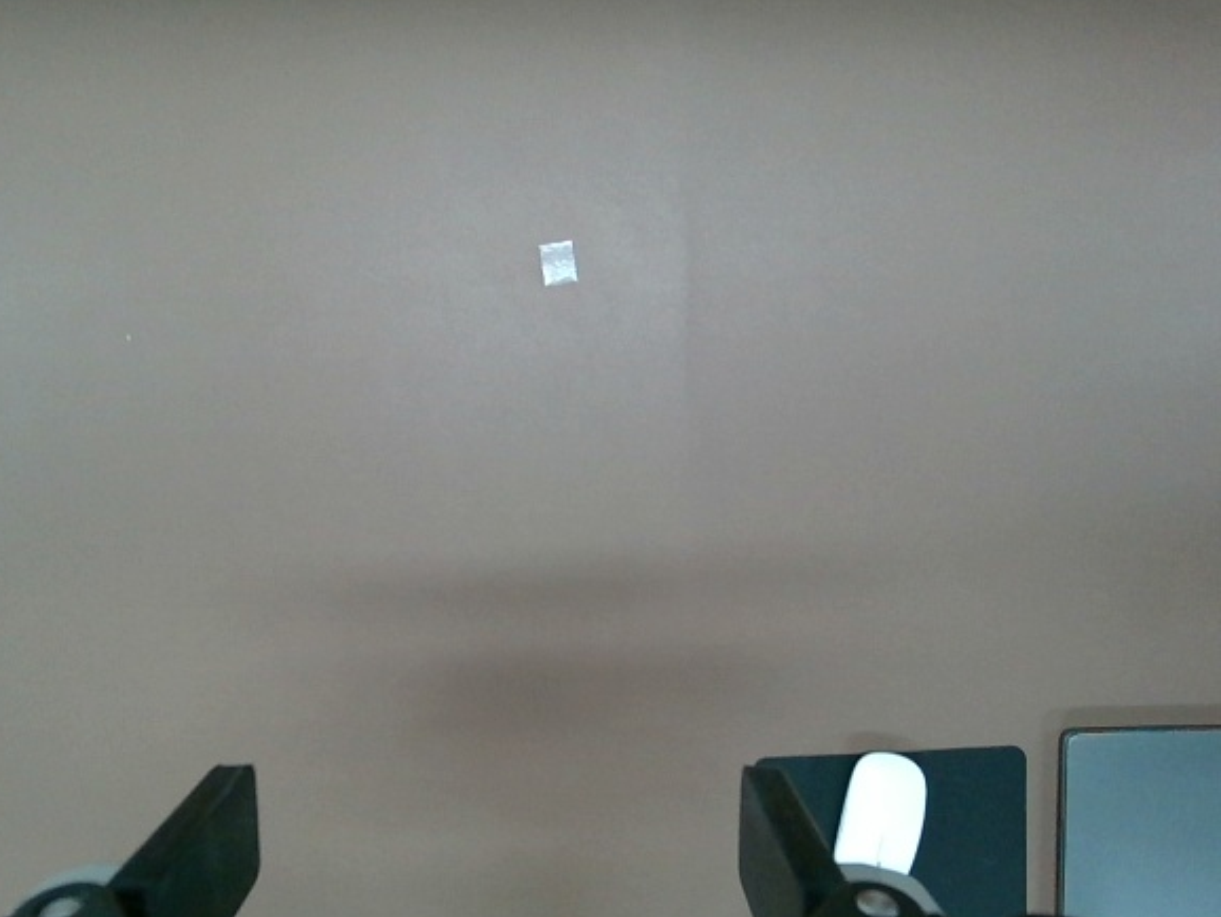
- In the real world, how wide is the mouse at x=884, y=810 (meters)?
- Close to 0.060m.
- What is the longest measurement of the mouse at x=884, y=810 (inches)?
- Maybe 3.4in.
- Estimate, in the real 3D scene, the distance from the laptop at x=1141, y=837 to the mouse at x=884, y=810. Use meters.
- approx 0.198m
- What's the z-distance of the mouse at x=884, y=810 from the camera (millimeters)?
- It's 609mm away.
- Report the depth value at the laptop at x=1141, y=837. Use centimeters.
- Approximately 61.3cm.
